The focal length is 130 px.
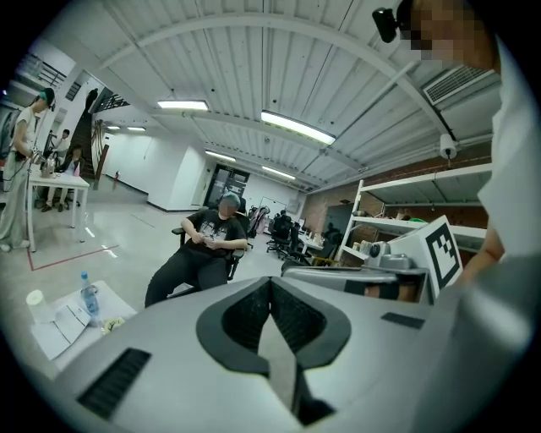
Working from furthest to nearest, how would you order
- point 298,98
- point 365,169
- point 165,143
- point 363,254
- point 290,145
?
1. point 165,143
2. point 290,145
3. point 365,169
4. point 298,98
5. point 363,254

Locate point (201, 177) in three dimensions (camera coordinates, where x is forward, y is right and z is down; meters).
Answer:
(4.886, -2.827, -1.629)

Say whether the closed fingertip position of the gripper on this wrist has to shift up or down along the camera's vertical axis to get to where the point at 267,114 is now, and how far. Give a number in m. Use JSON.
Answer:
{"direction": "up", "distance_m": 1.548}

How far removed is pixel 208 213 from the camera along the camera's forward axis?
123.6 cm

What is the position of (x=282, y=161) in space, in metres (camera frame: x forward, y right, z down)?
(4.106, 0.462, -1.824)

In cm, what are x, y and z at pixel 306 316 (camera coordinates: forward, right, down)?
(6.7, 2.4, 6.4)

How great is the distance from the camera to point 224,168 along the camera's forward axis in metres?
4.95

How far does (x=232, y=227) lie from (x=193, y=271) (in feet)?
1.76

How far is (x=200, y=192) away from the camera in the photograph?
5.27 metres

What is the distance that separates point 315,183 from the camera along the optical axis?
4.47 metres

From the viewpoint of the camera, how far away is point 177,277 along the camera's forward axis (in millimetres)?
731

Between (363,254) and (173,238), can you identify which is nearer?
(363,254)

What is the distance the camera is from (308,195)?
514.4 cm

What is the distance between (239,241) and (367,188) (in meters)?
1.72

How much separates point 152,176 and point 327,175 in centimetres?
597.0

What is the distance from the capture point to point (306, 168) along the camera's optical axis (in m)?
4.00

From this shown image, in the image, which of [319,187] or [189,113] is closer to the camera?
[189,113]

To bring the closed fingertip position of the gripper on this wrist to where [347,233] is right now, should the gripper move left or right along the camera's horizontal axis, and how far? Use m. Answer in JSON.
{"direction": "right", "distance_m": 1.058}

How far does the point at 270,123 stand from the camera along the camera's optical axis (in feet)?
7.59

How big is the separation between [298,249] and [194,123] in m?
4.38

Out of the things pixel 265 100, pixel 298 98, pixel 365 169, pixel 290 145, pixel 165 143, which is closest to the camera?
pixel 298 98

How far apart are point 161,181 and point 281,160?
4.13 metres

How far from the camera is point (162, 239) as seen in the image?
1.98 m

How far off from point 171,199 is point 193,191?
119.1cm

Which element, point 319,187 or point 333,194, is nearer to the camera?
point 333,194

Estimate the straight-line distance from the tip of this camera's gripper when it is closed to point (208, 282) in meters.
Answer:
0.92

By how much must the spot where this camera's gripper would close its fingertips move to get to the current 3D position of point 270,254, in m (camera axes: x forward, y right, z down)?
(3.374, 0.020, 1.016)
